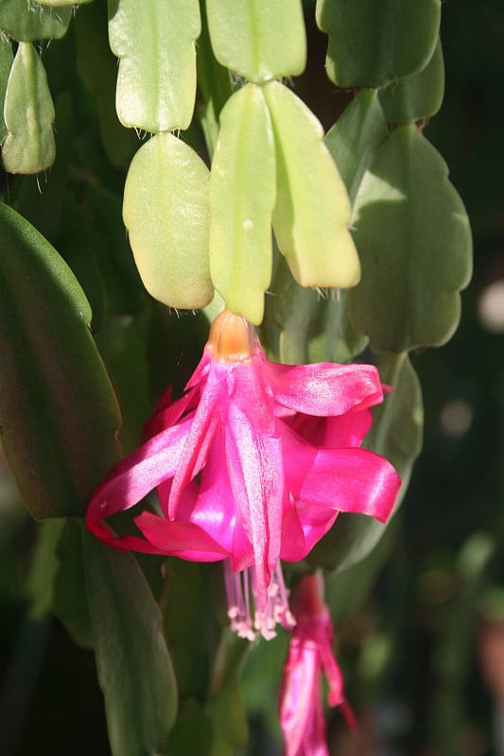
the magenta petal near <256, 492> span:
3.3 cm.
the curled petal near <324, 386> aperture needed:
0.9 cm.
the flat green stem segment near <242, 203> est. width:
1.0 cm.
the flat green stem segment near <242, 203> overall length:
3.6 cm.
